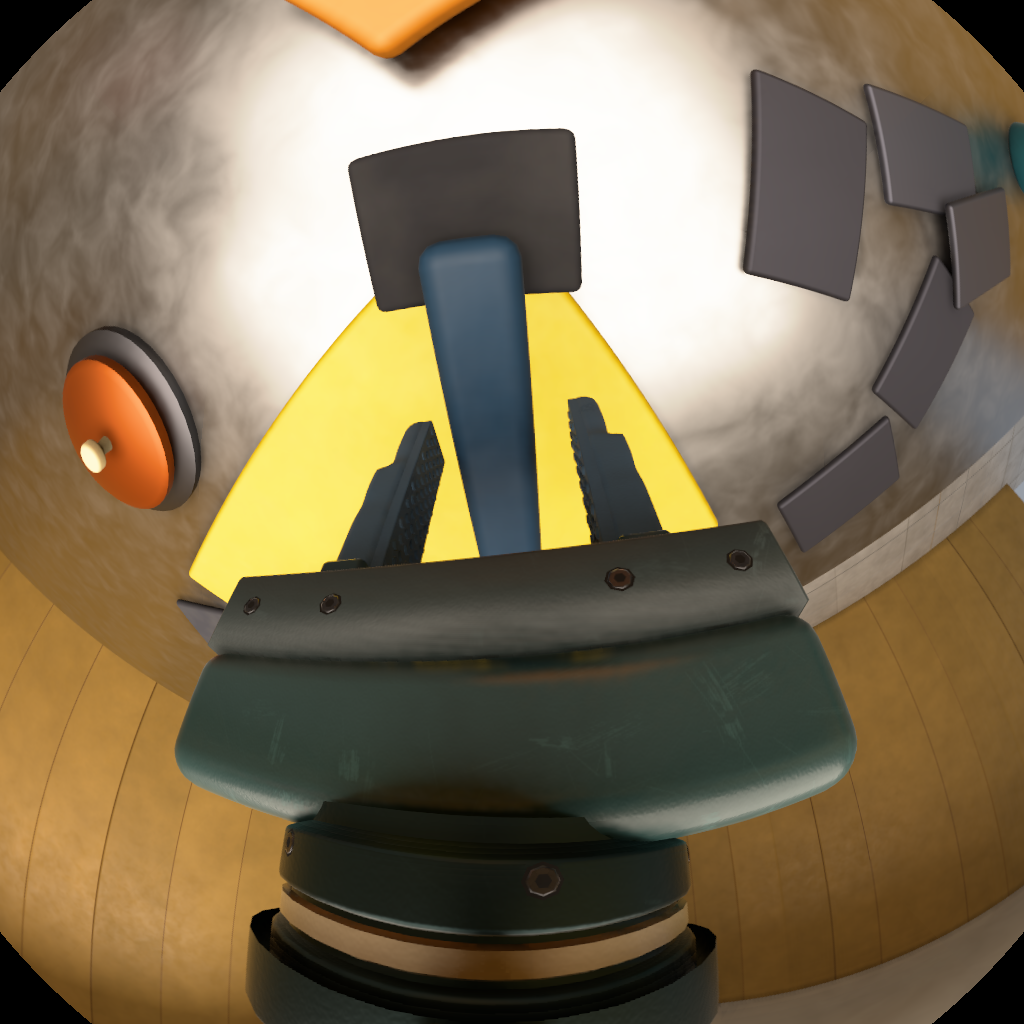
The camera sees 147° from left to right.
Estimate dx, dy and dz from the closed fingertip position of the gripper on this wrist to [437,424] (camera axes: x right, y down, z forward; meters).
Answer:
(-0.047, -0.028, 0.113)

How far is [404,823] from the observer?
0.033 meters

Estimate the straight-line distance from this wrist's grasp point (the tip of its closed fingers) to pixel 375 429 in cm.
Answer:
14.9

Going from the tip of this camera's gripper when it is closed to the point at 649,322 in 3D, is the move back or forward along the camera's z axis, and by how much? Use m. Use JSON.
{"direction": "forward", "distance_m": 0.077}

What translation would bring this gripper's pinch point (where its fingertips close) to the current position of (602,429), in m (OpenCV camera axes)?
(0.032, 0.005, -0.029)

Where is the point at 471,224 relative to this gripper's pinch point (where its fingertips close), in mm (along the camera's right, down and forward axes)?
(-7, -47, -62)

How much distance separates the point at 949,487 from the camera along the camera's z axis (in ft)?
4.398

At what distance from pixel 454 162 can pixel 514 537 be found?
0.434 ft

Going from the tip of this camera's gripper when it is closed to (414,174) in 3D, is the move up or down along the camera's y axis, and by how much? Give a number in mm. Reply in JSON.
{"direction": "up", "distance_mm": 58}

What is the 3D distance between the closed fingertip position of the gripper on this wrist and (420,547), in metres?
0.058

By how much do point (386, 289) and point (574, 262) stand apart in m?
0.055

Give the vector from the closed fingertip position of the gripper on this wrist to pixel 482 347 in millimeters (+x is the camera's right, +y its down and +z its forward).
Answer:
(-5, -14, -46)

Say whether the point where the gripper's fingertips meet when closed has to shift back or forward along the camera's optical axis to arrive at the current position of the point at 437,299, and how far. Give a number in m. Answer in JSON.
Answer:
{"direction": "back", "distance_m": 0.056}

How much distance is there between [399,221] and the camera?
0.282 feet

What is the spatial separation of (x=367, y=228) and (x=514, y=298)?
4.8cm

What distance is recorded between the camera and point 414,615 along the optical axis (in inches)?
2.42

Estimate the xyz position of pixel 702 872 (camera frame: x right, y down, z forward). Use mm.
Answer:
(1206, 2282, 1581)

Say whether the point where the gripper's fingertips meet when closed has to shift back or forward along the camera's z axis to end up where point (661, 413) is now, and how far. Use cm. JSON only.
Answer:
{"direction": "forward", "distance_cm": 12.0}

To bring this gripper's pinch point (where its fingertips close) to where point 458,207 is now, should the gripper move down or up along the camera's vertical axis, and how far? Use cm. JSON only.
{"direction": "up", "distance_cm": 5.0}

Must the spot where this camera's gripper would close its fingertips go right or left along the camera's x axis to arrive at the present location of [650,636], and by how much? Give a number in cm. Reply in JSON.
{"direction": "right", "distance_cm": 2.3}
